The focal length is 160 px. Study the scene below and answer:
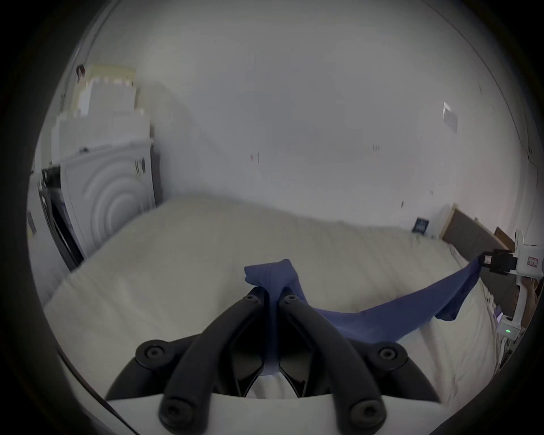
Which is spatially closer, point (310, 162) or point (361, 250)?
point (361, 250)

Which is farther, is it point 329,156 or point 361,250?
point 329,156

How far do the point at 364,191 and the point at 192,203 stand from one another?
0.928 m

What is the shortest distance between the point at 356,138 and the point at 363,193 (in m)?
0.319

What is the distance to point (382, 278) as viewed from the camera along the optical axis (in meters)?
0.456

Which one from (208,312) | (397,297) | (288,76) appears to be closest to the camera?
(208,312)

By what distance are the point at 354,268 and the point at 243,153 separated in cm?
73.5

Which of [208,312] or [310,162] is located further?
[310,162]

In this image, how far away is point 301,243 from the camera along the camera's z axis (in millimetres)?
578

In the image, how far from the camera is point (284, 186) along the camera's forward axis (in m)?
0.862

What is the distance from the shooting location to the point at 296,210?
924mm

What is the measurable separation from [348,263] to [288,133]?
652mm

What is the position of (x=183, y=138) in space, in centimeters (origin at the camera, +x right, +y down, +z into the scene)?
(-51.0, -45.6, 75.6)

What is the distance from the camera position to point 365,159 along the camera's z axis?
753 mm

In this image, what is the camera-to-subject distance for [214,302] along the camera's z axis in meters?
0.310

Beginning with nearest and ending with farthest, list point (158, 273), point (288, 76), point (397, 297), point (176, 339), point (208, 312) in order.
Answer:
point (176, 339) → point (208, 312) → point (158, 273) → point (397, 297) → point (288, 76)

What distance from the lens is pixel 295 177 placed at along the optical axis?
2.734 feet

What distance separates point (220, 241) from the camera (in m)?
0.495

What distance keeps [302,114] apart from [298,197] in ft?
1.462

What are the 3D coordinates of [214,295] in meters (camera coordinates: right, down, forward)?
(-0.132, 0.176, 0.323)

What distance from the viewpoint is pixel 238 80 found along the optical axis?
61.1 cm

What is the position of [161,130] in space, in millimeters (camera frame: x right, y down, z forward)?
(-668, -530, 728)

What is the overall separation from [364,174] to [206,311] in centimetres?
94.3
